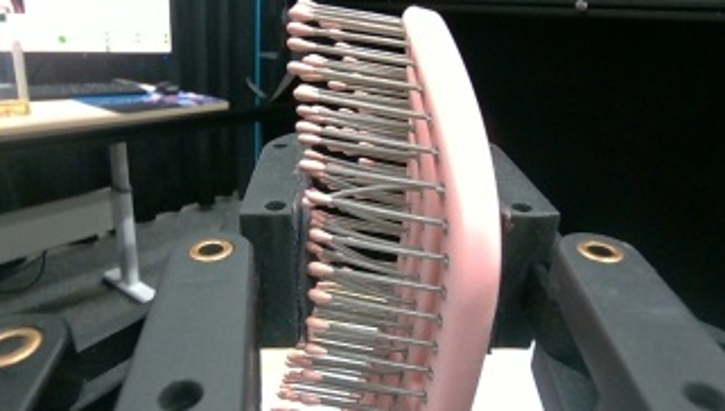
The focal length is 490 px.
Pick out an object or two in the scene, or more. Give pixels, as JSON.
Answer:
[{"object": "brush", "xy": [396, 251]}]

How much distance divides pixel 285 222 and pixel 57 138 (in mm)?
1051

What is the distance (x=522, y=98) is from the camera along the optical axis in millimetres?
1126

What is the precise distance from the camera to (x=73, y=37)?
1.381 m

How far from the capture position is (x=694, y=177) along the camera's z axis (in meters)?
0.970

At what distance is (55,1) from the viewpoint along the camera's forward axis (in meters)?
1.319

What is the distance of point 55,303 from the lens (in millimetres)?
1652

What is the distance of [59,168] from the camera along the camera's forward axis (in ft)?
5.924

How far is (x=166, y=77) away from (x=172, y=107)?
989 millimetres

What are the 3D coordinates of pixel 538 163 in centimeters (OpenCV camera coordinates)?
(40.5, -9.7, 114.2)

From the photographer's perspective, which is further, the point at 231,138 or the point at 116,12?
the point at 231,138

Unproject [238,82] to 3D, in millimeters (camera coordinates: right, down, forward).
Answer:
(-587, -581, 2283)

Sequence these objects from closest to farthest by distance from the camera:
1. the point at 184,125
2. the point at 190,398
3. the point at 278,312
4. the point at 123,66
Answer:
1. the point at 190,398
2. the point at 278,312
3. the point at 184,125
4. the point at 123,66

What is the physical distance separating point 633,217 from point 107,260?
1.859 metres

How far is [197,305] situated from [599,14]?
1.095m

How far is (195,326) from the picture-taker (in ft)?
0.200

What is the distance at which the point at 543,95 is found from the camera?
1098 mm

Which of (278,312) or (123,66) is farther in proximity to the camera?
(123,66)
